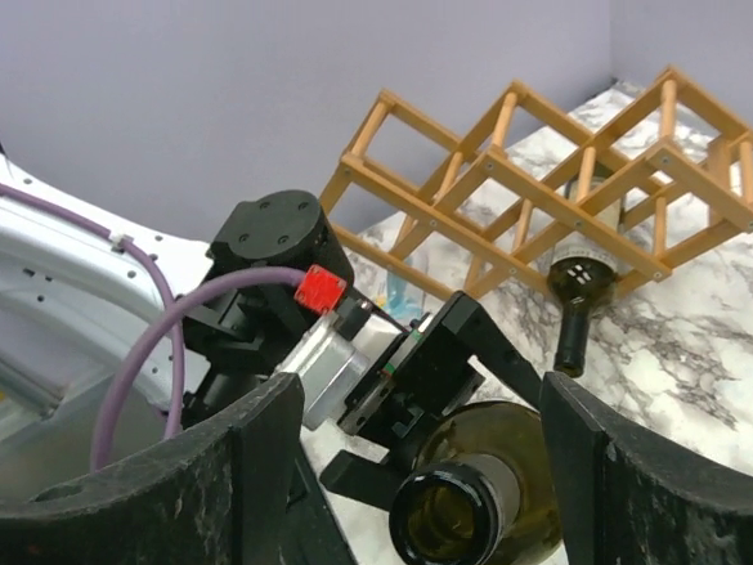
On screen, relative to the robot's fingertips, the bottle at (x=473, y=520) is lower.
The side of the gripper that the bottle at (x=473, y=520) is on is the right.
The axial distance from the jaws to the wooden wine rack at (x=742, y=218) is 295 mm.
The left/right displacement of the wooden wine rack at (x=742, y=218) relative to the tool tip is 268 mm to the right.
